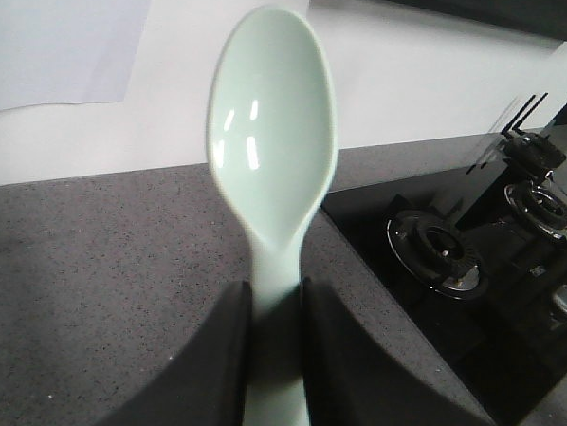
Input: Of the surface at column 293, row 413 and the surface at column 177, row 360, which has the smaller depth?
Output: the surface at column 177, row 360
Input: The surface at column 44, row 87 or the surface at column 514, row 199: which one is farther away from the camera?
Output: the surface at column 514, row 199
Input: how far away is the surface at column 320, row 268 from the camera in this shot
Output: 643 millimeters
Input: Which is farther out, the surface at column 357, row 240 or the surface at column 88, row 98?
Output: the surface at column 357, row 240
